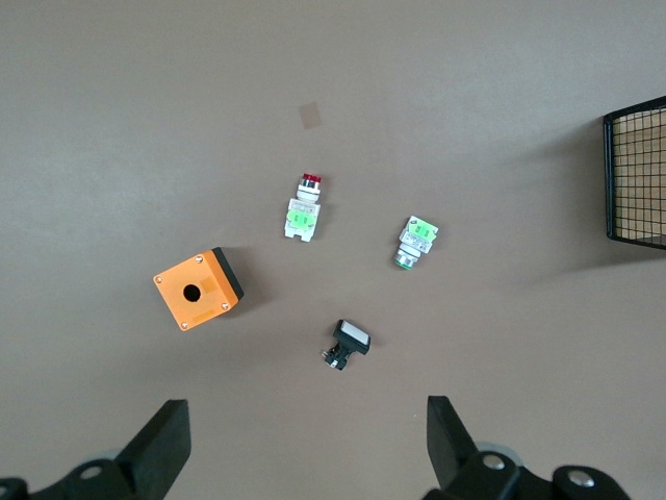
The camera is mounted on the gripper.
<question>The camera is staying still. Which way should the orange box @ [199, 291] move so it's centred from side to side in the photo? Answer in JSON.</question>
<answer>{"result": "right"}</answer>
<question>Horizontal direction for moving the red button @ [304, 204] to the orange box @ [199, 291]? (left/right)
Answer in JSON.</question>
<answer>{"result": "left"}</answer>
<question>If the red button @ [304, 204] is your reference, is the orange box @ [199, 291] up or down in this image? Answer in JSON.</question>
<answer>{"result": "down"}</answer>
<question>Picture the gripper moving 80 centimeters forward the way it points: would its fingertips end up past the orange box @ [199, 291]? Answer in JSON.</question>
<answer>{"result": true}</answer>
